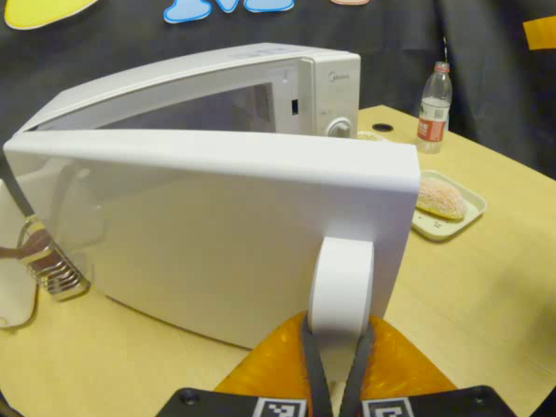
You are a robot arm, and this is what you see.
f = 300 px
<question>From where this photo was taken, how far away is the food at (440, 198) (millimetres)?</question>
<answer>The depth is 417mm.</answer>
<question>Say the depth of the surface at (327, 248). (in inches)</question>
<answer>Around 5.2in.</answer>
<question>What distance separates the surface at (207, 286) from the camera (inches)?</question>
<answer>Close to 8.1in.</answer>
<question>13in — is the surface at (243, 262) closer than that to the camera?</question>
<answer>yes</answer>
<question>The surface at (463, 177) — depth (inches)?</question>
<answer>Approximately 20.5in.</answer>
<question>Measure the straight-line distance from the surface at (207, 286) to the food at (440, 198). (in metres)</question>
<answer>Best guess: 0.381m.</answer>
